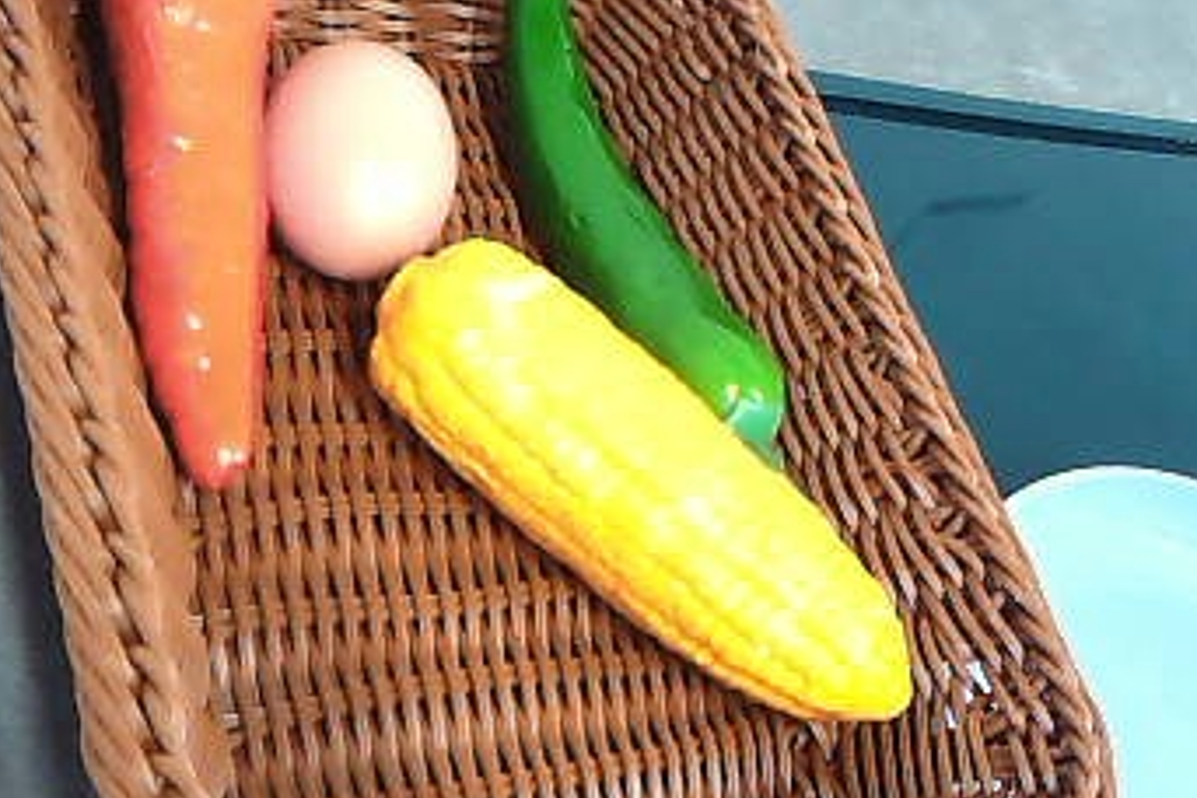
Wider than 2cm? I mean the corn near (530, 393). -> Yep.
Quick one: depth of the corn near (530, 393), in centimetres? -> 31.9cm, roughly.
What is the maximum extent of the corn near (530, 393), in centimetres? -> About 13.8cm, I think.
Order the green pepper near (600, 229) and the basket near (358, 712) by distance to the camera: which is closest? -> The basket.
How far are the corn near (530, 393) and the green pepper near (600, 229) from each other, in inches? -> roughly 3.0in
